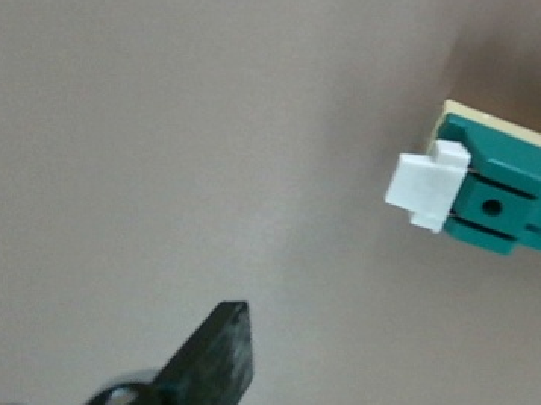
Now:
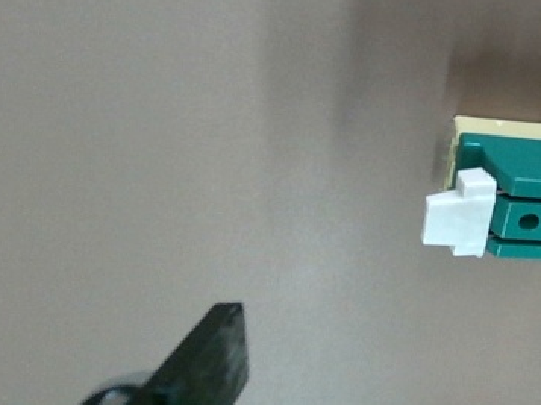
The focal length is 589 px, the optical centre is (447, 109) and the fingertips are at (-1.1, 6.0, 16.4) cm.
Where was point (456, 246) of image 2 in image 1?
[416, 214]
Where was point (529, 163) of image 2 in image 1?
[505, 150]
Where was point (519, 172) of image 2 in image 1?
[494, 154]
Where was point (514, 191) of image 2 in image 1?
[485, 172]
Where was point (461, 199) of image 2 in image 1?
[433, 164]
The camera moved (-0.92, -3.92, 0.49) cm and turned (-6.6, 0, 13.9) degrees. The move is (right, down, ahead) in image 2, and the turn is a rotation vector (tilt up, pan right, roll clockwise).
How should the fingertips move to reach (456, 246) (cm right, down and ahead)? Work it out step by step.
In image 1: (416, 214)
Lens distortion: small
Without the rotation = (416, 214) rotated by (6.6, 0, -13.9) degrees = (434, 150)
Shift in y = 150 - 246 = -96 px
Pixels from centre = 150 - 109 = 41 px
Depth = (focal length × move down - pixels from centre × move ahead) / shift = (589 × (-3.92) - 41 × 0.49) / (-96) = (-2308.88 - 20.09) / (-96) = -2328.97 / (-96) = 24.3 cm
Right of the camera = (x - centre x) × depth / focal length = (456 - 447) × 24.3 / 589 = 0.4 cm
Down from the camera = (y - centre y) × depth / focal length = (246 - 109) × 24.3 / 589 = 5.7 cm
Offset = (right, down, depth) - fingertips = (0.4, 5.7, 24.3) - (-1.1, 6.0, 16.4) = (1.5, -0.3, 7.9) cm
Between the fingers? no
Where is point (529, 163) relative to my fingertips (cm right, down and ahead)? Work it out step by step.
In image 1: (505, 150)
Lens distortion: small
Without the rotation = (505, 150) rotated by (6.6, 0, -13.9) degrees = (505, 68)
Shift in y = 68 - 163 = -95 px
Pixels from centre = 68 - 109 = -41 px
Depth = (focal length × move down - pixels from centre × move ahead) / shift = (589 × (-3.92) - (-41) × 0.49) / (-95) = (-2308.88 - (-20.09)) / (-95) = -2288.79 / (-95) = 24.1 cm
Right of the camera = (x - centre x) × depth / focal length = (529 - 447) × 24.1 / 589 = 3.4 cm
Down from the camera = (y - centre y) × depth / focal length = (163 - 109) × 24.1 / 589 = 2.2 cm
Offset = (right, down, depth) - fingertips = (3.4, 2.2, 24.1) - (-1.1, 6.0, 16.4) = (4.5, -3.8, 7.7) cm
Between the fingers? no
